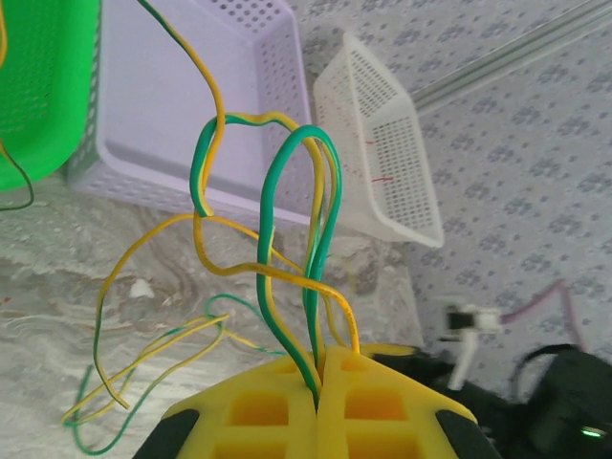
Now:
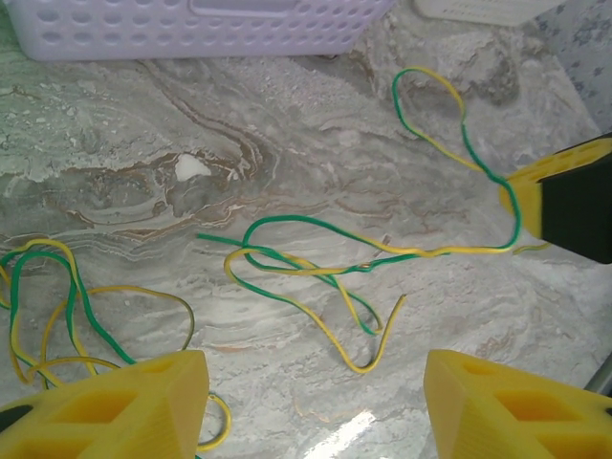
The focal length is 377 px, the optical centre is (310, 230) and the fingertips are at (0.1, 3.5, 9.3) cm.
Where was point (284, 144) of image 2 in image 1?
[208, 288]
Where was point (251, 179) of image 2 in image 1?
[178, 307]
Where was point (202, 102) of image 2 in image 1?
[165, 244]
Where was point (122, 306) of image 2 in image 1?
[58, 381]
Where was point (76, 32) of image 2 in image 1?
[111, 188]
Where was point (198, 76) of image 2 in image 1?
[169, 225]
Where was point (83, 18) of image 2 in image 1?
[122, 186]
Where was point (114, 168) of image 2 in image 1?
[91, 277]
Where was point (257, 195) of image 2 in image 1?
[178, 321]
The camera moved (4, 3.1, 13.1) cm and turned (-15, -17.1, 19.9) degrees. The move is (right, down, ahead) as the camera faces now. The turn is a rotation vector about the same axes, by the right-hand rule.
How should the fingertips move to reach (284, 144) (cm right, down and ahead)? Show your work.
Match in image 1: (208, 288)
Lens distortion: small
Without the rotation = (208, 288) rotated by (15, 17.1, -19.9) degrees = (330, 201)
Shift in y = 201 - 144 = 57 px
Pixels from centre = 201 - 230 = -29 px
Depth = (focal length * move down - pixels from centre * move ahead) / shift = (377 * 3.1 - (-29) * 13.1) / 57 = (1168.7 - (-379.9)) / 57 = 1548.6 / 57 = 27.2 cm
Right of the camera = (x - centre x) * depth / focal length = (284 - 310) * 27.2 / 377 = -1.9 cm
Down from the camera = (y - centre y) * depth / focal length = (144 - 230) * 27.2 / 377 = -6.2 cm
Offset = (right, down, depth) - fingertips = (-1.9, -6.2, 27.2) - (0.1, 3.5, 9.3) = (-2.0, -9.7, 17.9) cm
Is that point where the fingertips would close? no
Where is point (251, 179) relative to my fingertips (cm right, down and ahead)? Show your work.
Match in image 1: (178, 307)
Lens distortion: small
Without the rotation = (178, 307) rotated by (15, 17.1, -19.9) degrees = (311, 226)
Shift in x = 311 - 251 = 60 px
Pixels from centre = 311 - 310 = 1 px
Depth = (focal length * move right - pixels from centre * move ahead) / shift = (377 * 4 - 1 * 13.1) / 60 = (1508 - 13.1) / 60 = 1494.9 / 60 = 24.9 cm
Right of the camera = (x - centre x) * depth / focal length = (251 - 310) * 24.9 / 377 = -3.9 cm
Down from the camera = (y - centre y) * depth / focal length = (179 - 230) * 24.9 / 377 = -3.4 cm
Offset = (right, down, depth) - fingertips = (-3.9, -3.4, 24.9) - (0.1, 3.5, 9.3) = (-4.0, -6.9, 15.6) cm
Is that point where the fingertips would close? no
